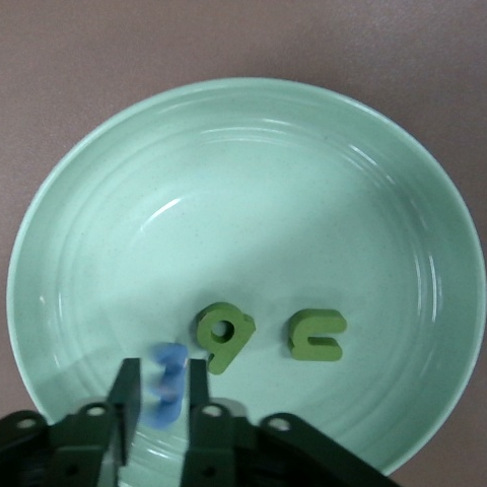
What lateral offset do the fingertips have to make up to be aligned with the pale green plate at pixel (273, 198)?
4.8 centimetres to the right
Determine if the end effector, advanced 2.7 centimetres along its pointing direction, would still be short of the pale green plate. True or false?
false
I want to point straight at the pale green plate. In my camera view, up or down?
up
